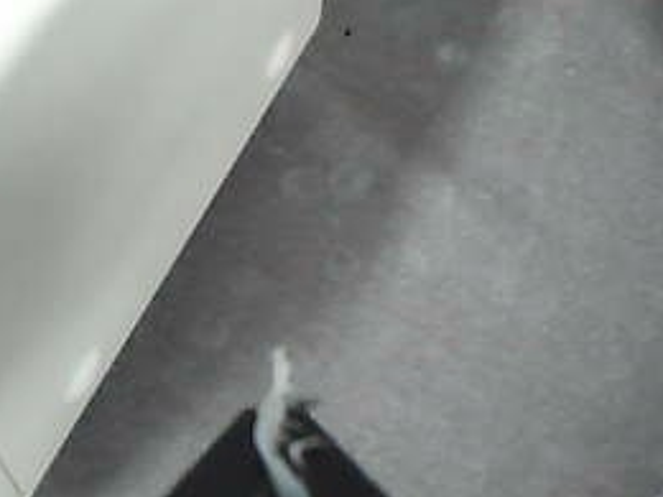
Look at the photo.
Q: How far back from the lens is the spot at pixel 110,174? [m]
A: 0.254m
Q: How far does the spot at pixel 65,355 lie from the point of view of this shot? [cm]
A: 28.8cm
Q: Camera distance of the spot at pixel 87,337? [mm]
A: 301mm
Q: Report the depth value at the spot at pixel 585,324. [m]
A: 0.396m
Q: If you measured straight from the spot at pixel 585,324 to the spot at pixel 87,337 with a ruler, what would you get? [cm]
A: 17.7cm
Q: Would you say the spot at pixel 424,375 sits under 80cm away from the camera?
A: Yes
